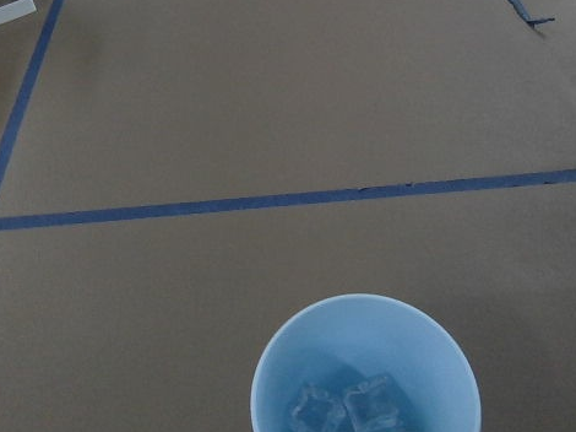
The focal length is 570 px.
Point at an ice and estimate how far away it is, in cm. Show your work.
Position in the image: (316, 414)
Edge pixels: (295, 405), (339, 425)
Size in pixels = √((339 − 295)² + (425 − 405)²) = 48 px
Actual size ≈ 2.0 cm
Depth = focal length × actual size / size in pixels = 570 × 2.0 / 48 = 23.8 cm
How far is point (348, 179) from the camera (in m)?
0.36
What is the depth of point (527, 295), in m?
0.31
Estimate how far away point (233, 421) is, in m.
0.27
